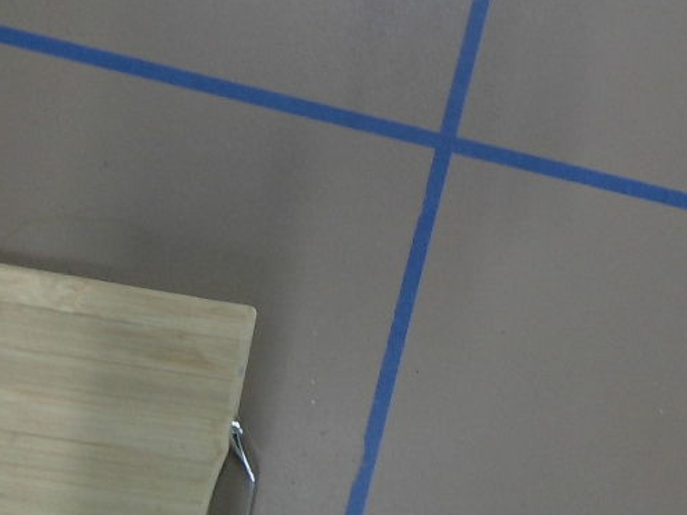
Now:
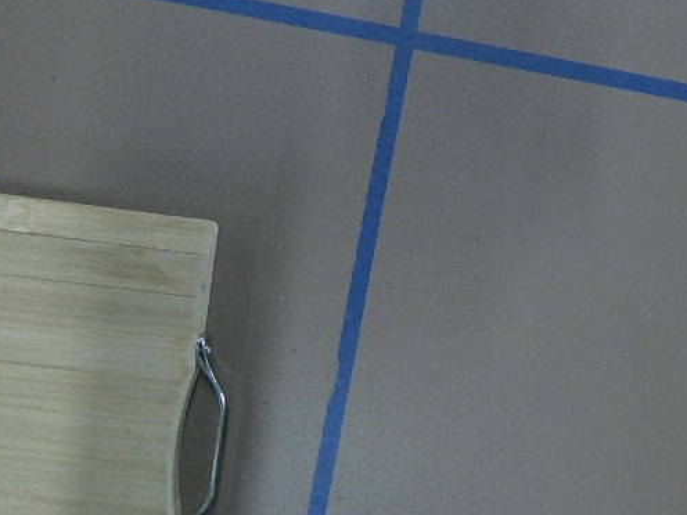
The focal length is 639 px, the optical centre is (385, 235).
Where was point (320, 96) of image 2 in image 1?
[361, 191]
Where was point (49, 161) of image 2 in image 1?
[95, 239]
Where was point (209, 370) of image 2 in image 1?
[242, 451]
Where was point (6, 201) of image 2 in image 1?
[54, 280]
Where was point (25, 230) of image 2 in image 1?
[72, 309]
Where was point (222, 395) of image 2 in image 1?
[252, 475]
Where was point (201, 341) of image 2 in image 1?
[235, 424]
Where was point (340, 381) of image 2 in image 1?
[363, 465]
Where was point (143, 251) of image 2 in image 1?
[185, 335]
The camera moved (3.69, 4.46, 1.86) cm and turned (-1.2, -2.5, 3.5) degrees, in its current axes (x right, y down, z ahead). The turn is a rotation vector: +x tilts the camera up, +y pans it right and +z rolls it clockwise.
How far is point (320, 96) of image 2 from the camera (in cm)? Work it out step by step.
Same point in image 1: (361, 191)
Lens distortion: small
Without the rotation = (361, 191) rotated by (1.2, 2.5, -3.5) degrees = (386, 178)
Disparity in y = 178 - 96 = 82 px
Pixels from centre = 178 - 235 = -57 px
Depth = (focal length * move down - pixels from centre * move ahead) / disparity = (639 * 4.46 - (-57) * 1.86) / 82 = (2849.94 - (-106.02)) / 82 = 2955.96 / 82 = 36.0 cm
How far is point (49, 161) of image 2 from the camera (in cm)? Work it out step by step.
Same point in image 1: (95, 239)
Lens distortion: small
Without the rotation = (95, 239) rotated by (1.2, 2.5, -3.5) degrees = (128, 242)
Disparity in y = 242 - 161 = 81 px
Pixels from centre = 242 - 235 = 7 px
Depth = (focal length * move down - pixels from centre * move ahead) / disparity = (639 * 4.46 - 7 * 1.86) / 81 = (2849.94 - 13.02) / 81 = 2836.92 / 81 = 35.0 cm
